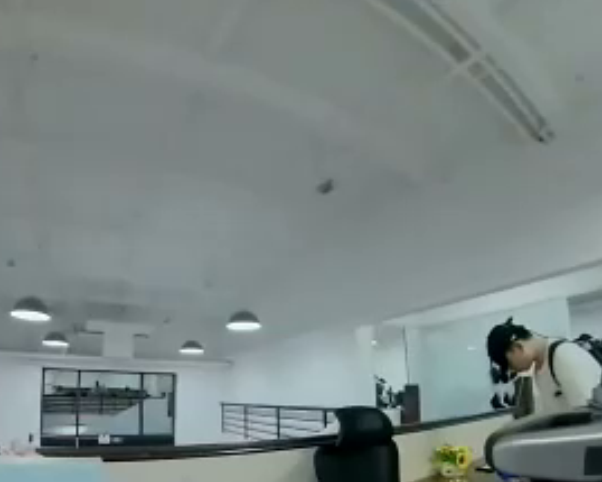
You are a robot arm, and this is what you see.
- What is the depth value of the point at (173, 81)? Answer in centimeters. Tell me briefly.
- From the lens, the point at (173, 81) is about 257.4 centimeters away.
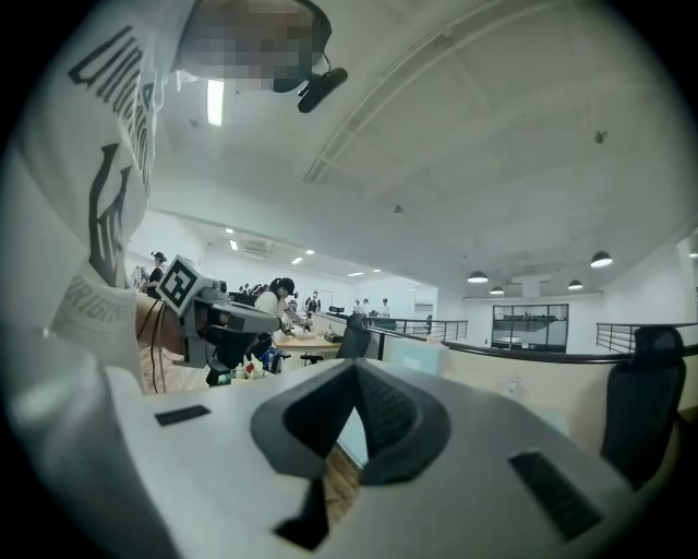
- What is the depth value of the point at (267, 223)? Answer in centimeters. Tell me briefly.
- From the lens, the point at (267, 223) is about 241.4 centimeters away.
